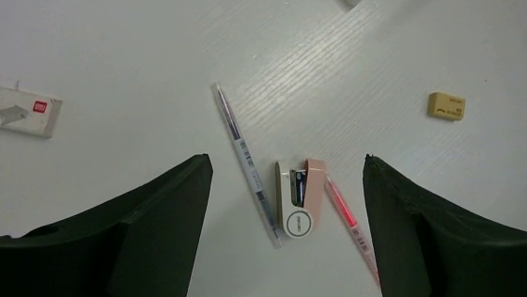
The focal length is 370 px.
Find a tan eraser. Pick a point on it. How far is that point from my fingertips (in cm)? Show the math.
Where the fingertips would meet: pixel (283, 164), depth ≈ 14.9 cm
Tan eraser: pixel (446, 104), depth ≈ 35.7 cm
Ahead = object depth - fingertip depth = 35.7 - 14.9 = 20.8 cm
Right of the fingertips ≈ 14.9 cm
Down from the fingertips ≈ -3.2 cm
Total distance = sqrt(ahead^2 + right^2 + down^2) = sqrt(20.8^2 + 14.9^2 + (-3.2)^2) = 25.8 cm
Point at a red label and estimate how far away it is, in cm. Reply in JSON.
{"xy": [40, 107], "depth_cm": 27.7}
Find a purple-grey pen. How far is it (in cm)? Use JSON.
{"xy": [243, 161], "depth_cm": 31.9}
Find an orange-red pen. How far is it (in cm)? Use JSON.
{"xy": [350, 226], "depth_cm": 33.6}
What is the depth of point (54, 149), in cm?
29.0
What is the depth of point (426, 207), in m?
0.090
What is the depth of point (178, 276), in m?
0.114
